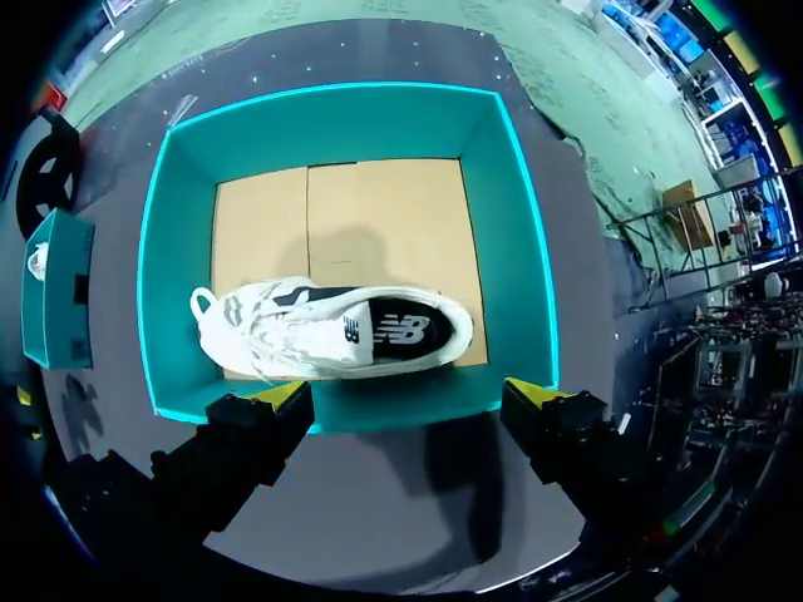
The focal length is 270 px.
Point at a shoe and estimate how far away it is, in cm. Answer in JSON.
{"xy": [282, 329], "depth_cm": 21.0}
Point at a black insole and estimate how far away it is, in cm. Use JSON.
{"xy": [410, 329], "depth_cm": 26.5}
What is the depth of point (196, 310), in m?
0.175
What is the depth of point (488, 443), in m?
0.318
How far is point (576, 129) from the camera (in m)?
1.360
